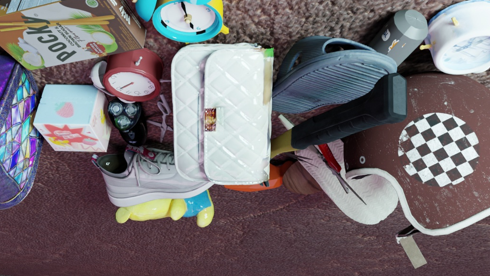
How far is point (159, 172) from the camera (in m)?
0.81
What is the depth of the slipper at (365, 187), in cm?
81.6
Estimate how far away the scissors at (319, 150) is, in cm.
70.0
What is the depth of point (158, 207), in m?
0.93
